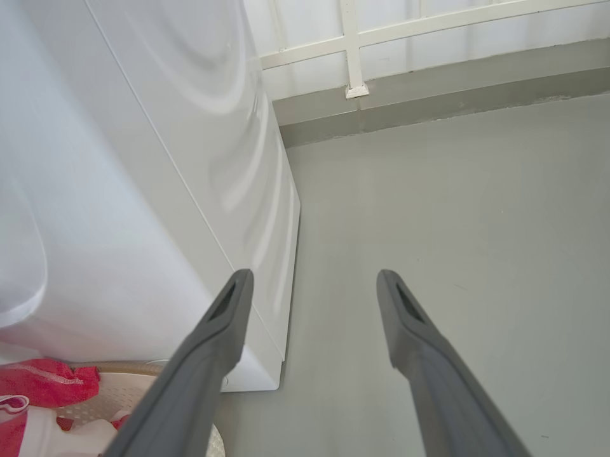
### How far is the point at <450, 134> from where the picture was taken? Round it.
around 89 centimetres

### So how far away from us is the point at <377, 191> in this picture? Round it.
around 76 centimetres

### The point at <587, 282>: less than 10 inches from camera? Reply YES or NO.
NO

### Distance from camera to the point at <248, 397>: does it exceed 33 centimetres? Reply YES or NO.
YES

